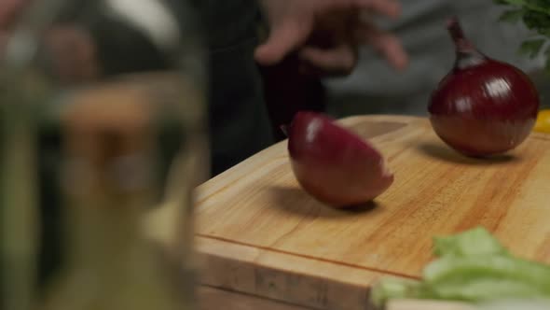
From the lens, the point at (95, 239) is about 44.0 centimeters away.
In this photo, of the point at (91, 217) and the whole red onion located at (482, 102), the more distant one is the whole red onion located at (482, 102).
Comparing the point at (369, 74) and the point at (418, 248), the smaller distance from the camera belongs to the point at (418, 248).
